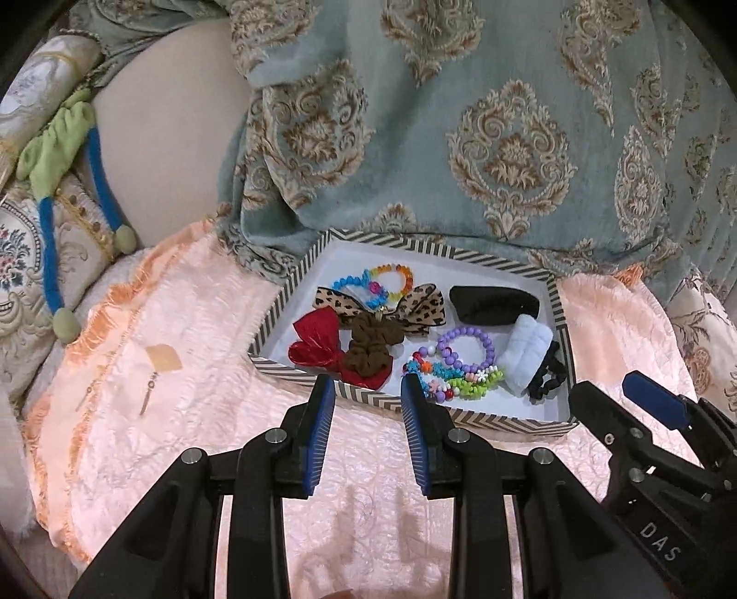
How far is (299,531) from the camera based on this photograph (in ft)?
0.544

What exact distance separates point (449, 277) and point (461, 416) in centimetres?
20.1

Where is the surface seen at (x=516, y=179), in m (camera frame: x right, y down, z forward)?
(0.219, -0.193, 0.350)

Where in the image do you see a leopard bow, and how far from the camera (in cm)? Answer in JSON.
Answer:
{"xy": [425, 307], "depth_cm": 29.5}

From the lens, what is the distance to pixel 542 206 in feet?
1.175

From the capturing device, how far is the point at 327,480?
0.654 feet

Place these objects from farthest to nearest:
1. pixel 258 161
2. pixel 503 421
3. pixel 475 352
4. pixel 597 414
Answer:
pixel 258 161 → pixel 475 352 → pixel 503 421 → pixel 597 414

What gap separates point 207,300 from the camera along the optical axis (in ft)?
1.145

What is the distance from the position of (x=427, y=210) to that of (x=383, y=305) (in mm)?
158

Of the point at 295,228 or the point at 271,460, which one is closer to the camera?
the point at 271,460

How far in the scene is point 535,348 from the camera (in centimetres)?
25.2

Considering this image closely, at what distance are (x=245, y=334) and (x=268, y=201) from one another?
0.681 feet

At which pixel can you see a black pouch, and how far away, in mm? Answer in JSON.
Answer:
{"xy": [493, 302], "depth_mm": 297}

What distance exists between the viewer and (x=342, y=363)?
0.848 feet

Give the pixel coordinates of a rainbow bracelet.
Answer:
[395, 276]

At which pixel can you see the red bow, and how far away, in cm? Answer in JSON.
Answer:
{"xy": [318, 345], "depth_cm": 26.8}

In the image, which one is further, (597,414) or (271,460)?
(597,414)

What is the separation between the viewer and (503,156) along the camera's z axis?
33.9cm

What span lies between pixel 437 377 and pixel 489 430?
0.248 feet

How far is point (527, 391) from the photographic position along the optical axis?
0.831 ft

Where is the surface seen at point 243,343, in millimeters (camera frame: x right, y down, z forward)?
(-141, 38, 294)
